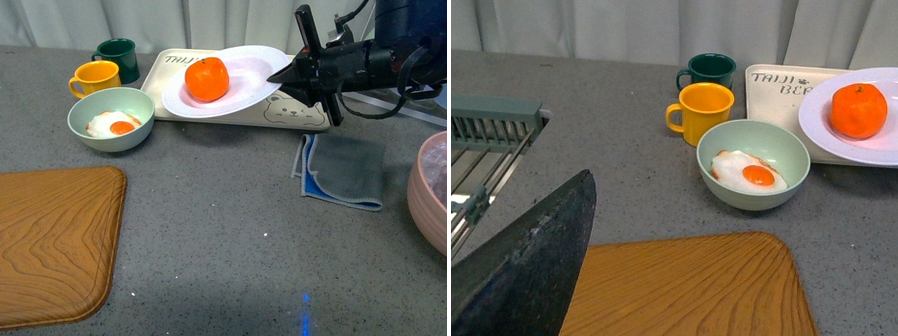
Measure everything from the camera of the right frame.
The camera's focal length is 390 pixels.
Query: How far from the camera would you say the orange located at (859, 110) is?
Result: Roughly 462 millimeters.
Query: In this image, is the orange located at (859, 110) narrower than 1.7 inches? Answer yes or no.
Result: no
